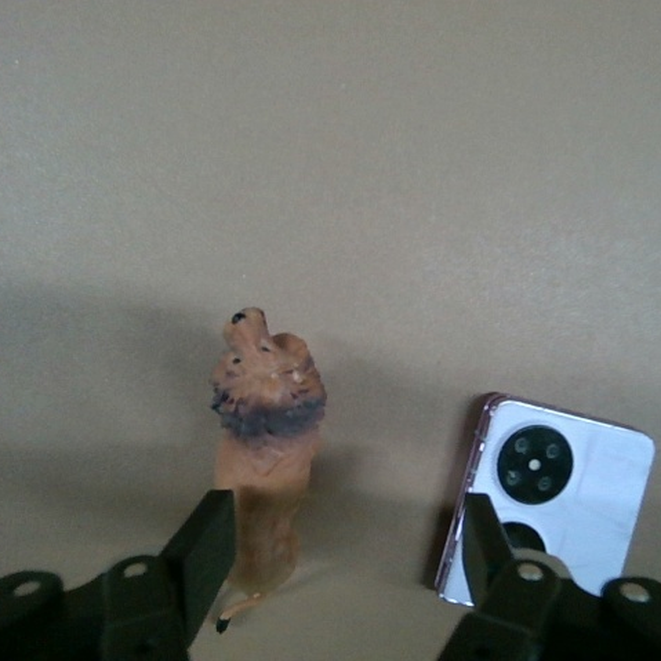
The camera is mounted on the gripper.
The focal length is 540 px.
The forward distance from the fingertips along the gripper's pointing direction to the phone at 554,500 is 4.4 centimeters.
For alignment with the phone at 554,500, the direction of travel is right.
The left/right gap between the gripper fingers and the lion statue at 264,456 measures 2.3 centimeters to the left.
